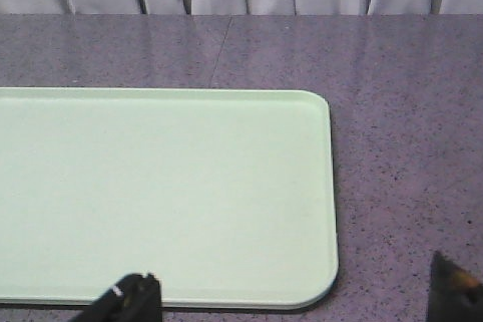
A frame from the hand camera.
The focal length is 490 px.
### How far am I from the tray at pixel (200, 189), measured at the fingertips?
0.305 meters.

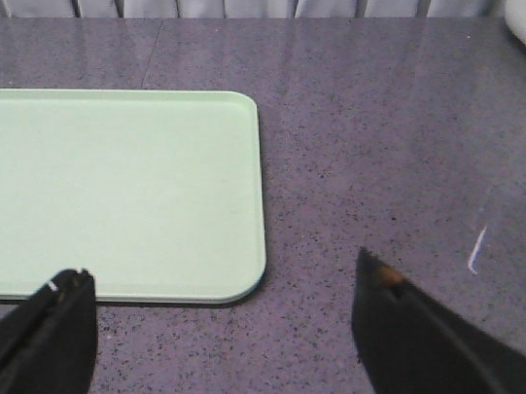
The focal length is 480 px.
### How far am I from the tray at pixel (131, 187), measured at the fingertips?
0.305 meters.

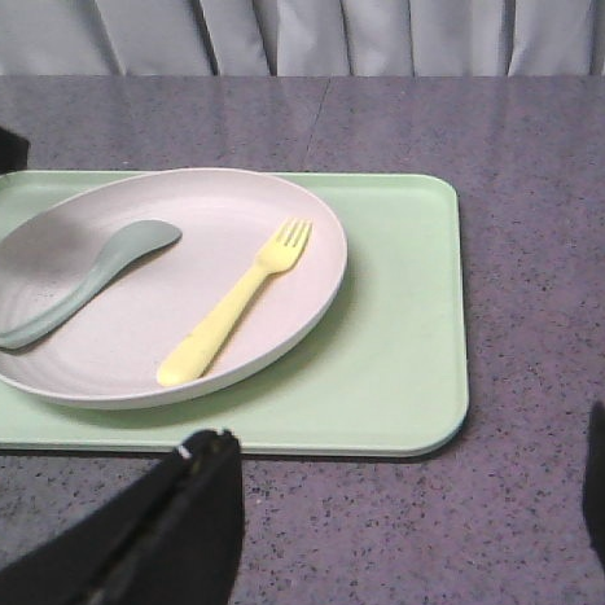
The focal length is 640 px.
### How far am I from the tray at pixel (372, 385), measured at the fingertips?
0.241 meters.

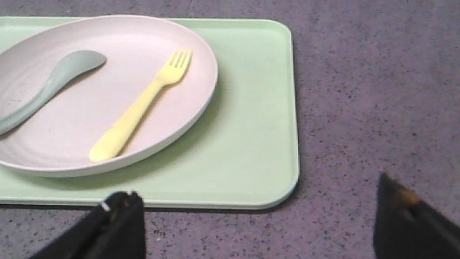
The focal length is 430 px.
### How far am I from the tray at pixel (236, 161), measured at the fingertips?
0.241 meters.

